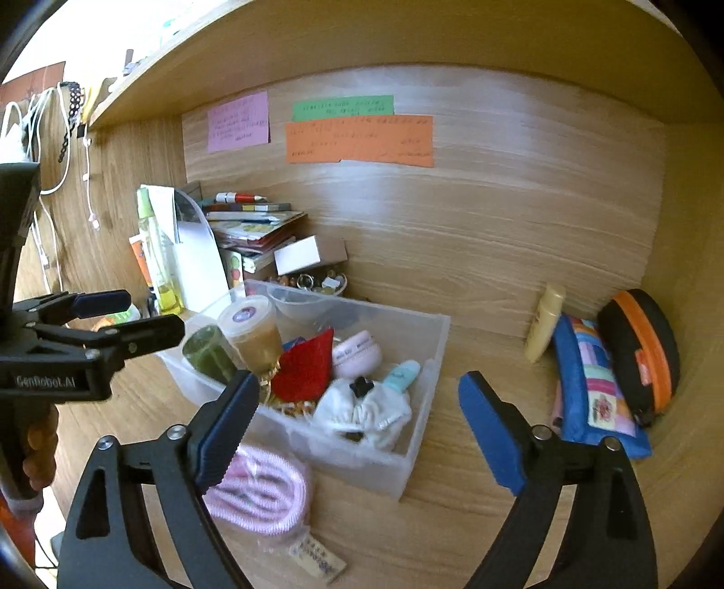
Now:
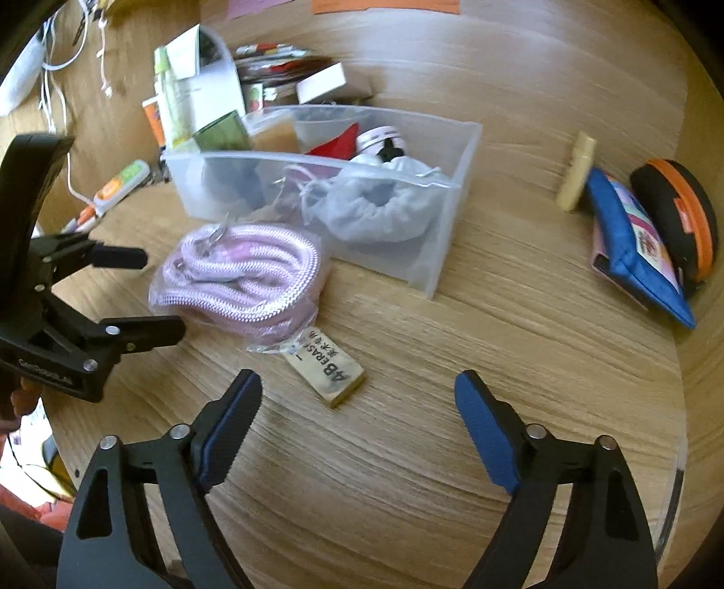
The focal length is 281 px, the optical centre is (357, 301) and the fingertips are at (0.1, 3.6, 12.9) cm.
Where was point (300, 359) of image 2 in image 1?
[301, 559]
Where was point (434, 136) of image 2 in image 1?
[405, 333]
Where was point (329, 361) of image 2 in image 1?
[322, 559]
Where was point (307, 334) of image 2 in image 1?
[305, 540]
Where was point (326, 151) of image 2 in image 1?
[306, 354]
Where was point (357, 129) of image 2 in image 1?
[332, 336]
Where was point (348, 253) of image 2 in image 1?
[330, 469]
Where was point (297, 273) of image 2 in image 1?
[292, 499]
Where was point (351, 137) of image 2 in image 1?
[327, 347]
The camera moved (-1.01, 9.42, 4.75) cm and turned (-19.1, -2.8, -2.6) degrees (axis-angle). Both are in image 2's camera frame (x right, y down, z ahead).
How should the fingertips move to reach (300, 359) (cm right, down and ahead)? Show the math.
In image 1: (301, 559)
Lens distortion: too large to triangulate
Depth by eye ≈ 13.2 cm
Right of the camera = (x - centre x) * depth / focal length = (300 - 357) * 13.2 / 281 = -2.7 cm
Down from the camera = (y - centre y) * depth / focal length = (359 - 301) * 13.2 / 281 = 2.7 cm
Offset = (right, down, depth) - fingertips = (-2.7, 2.7, 13.2) - (0.1, 3.6, 12.9) = (-2.8, -0.9, 0.3) cm
Between the fingers? maybe
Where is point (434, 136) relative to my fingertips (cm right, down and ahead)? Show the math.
In image 1: (405, 333)
Lens distortion: too large to triangulate
Depth by eye ≈ 22.8 cm
Right of the camera ≈ 7.3 cm
Down from the camera ≈ -15.7 cm
Offset = (right, down, depth) - fingertips = (7.3, -15.7, 22.8) - (0.1, 3.6, 12.9) = (7.2, -19.3, 9.9) cm
Between the fingers? no
